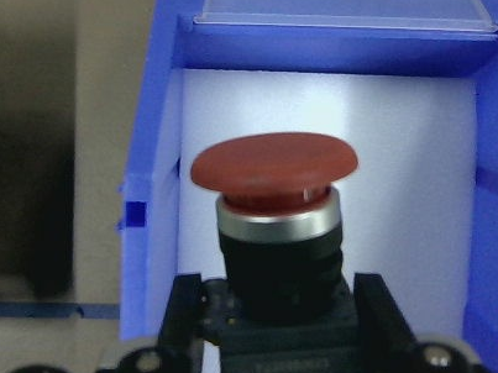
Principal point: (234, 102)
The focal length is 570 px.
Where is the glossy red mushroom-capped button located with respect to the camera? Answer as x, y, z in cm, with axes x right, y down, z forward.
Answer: (0.7, 1.6, 13.2)
